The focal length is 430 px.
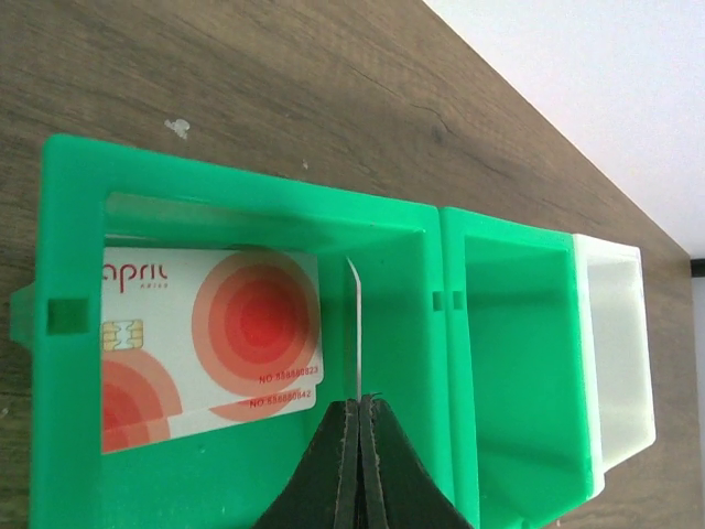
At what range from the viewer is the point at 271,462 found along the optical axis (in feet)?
0.62

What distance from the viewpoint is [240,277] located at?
156mm

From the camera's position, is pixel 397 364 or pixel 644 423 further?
pixel 644 423

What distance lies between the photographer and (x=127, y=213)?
0.340ft

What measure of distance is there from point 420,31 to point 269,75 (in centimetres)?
14.0

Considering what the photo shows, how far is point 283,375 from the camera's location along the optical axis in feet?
0.54

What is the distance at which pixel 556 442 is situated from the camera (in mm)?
235

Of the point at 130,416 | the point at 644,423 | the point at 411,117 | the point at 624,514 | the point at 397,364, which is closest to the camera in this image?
the point at 130,416

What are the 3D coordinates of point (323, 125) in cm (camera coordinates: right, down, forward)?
(-1.8, -7.6, 23.0)

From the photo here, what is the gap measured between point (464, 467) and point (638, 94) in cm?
38.1

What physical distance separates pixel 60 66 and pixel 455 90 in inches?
9.89

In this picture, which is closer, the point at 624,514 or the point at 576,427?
the point at 576,427

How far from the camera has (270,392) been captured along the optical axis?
16.1 cm

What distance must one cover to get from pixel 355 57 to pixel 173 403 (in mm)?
209

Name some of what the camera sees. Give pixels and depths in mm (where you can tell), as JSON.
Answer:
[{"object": "green tray", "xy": [65, 198], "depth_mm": 82}, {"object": "thin card", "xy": [355, 321]}]

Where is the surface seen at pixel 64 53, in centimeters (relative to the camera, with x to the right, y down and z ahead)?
(-10.4, -7.7, 15.2)

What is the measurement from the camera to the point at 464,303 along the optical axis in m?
0.16

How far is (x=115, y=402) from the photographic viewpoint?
127 millimetres
